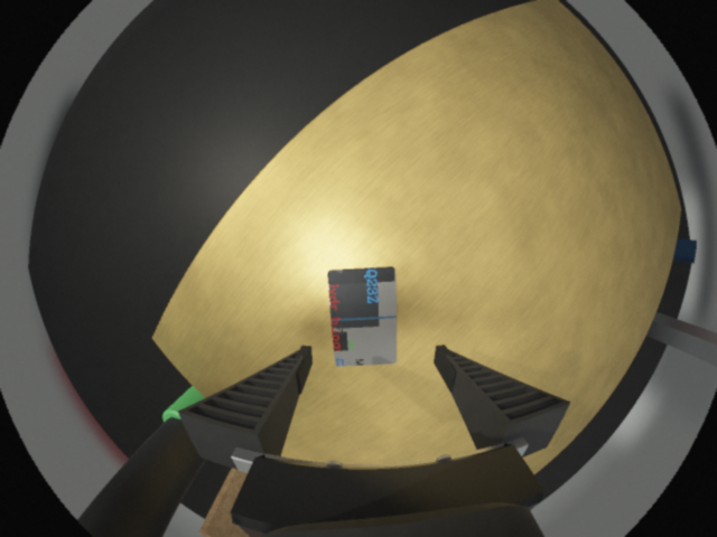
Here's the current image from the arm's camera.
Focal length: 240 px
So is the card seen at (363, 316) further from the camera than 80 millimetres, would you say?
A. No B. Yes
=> B
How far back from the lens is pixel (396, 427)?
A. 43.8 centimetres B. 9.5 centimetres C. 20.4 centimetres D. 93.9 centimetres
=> C
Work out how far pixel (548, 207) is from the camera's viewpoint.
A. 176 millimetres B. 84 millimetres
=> A
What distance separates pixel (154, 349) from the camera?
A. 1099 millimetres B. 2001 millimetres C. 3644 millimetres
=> A
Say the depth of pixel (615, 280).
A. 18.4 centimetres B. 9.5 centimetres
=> A
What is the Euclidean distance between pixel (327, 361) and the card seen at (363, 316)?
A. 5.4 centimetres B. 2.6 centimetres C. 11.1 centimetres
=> A
